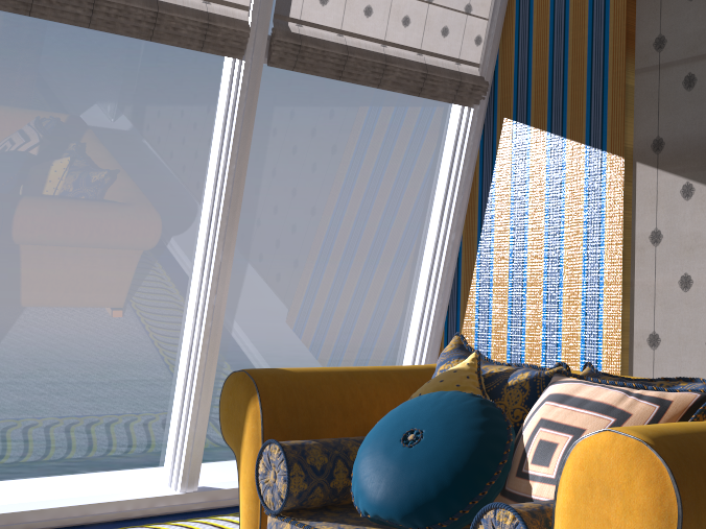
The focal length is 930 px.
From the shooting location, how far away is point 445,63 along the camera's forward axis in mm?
4935

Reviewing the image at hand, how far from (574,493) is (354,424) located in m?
1.33

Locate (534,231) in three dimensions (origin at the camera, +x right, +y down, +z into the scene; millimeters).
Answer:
(945, -174, 4800)

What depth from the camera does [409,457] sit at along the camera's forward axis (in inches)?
93.5

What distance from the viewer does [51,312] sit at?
25637 millimetres

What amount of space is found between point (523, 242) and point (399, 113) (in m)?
25.8

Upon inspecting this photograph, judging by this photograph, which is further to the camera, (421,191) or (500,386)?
(421,191)

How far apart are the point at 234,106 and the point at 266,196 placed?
80.0 feet

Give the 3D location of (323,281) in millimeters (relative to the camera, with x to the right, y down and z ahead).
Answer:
(-935, 532, 29355)

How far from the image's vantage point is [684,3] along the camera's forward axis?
4.16 m

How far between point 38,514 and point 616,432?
3222 millimetres

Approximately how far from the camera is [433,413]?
246cm

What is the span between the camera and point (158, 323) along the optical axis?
88.9ft

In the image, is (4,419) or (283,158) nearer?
(4,419)

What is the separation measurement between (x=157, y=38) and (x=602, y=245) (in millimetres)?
2260

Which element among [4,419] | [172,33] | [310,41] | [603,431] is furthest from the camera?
[4,419]

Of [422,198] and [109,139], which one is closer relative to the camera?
[109,139]

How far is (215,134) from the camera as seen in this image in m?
10.6

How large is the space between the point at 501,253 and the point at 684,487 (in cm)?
343

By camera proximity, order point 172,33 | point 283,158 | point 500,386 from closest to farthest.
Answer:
point 500,386
point 172,33
point 283,158

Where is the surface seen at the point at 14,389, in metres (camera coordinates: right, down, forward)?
(-9.07, 3.37, 25.19)

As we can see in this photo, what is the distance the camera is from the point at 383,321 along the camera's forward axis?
1182 inches

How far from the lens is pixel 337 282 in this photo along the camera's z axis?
29507mm
